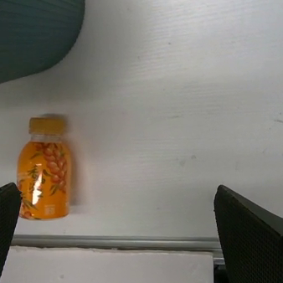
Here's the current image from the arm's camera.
How far left or right should I steer the arm to line up with the orange bottle at [44, 168]? Give it in m. Digits only. Count right as positive.
-0.091
What's the distance between the gripper's fingertips and the bin at [12, 25]? Give it in m. Digits only.
0.136
How much does the wrist need to advance for the fingertips to be even with the orange bottle at [44, 168]? Give it in m. Digits only.
0.141
